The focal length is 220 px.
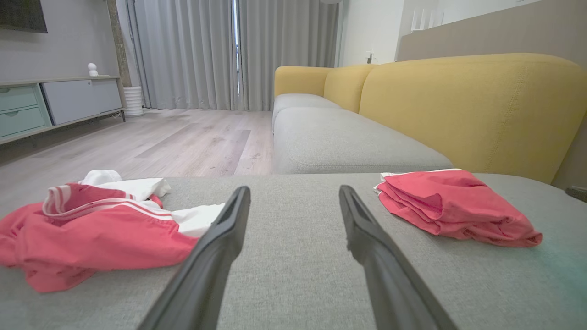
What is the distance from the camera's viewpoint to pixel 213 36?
3140mm

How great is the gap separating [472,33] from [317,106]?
94.5cm

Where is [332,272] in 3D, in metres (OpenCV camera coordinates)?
(0.040, 0.102, 0.233)

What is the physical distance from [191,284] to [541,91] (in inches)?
35.93

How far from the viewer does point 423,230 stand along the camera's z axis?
11.65 inches

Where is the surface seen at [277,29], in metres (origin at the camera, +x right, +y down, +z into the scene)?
(-0.233, -2.100, 3.189)

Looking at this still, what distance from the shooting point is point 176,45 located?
313.9cm

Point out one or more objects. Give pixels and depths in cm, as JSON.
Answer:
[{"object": "low cabinet", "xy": [50, 103], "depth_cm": 157.9}, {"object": "yellow backrest", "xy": [473, 105], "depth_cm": 70.8}]

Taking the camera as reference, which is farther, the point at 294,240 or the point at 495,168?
the point at 495,168

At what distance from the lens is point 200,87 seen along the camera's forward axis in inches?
133.31

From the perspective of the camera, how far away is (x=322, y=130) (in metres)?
0.895

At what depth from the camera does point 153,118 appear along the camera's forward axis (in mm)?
2678

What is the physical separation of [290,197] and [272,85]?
3.442 metres

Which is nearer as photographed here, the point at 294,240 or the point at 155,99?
the point at 294,240

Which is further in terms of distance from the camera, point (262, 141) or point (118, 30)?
point (118, 30)

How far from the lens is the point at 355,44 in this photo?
2.555 m

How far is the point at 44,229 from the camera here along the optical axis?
7.50 inches

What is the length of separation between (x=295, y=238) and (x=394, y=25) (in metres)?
2.079
